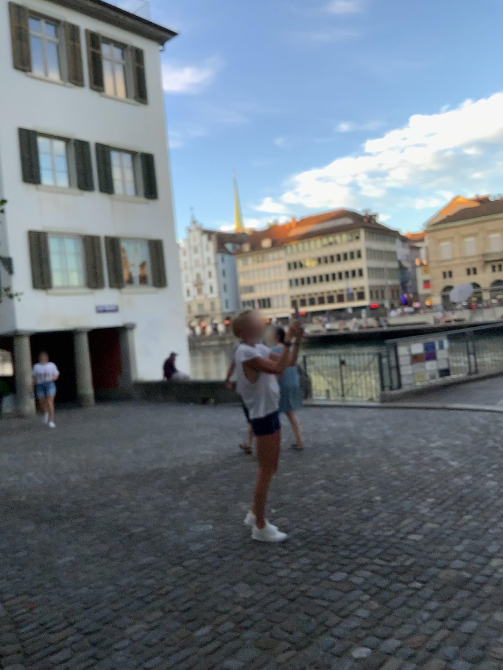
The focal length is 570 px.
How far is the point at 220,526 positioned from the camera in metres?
4.30

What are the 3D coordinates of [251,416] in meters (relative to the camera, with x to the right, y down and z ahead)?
(0.01, 0.62, 3.96)

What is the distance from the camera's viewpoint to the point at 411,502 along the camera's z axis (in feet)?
14.8

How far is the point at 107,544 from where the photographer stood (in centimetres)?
421

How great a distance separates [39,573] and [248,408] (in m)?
1.80

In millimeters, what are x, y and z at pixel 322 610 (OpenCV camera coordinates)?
(374, 1470, 2945)

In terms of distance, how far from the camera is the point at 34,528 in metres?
4.78

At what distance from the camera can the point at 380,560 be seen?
3.48 metres

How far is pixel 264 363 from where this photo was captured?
151 inches

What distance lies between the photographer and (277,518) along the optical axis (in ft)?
14.1

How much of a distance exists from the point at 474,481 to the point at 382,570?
6.64 ft

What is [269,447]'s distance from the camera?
3945mm

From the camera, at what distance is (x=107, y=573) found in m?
3.69

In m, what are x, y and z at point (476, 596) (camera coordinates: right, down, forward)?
(1.18, 1.41, 2.96)
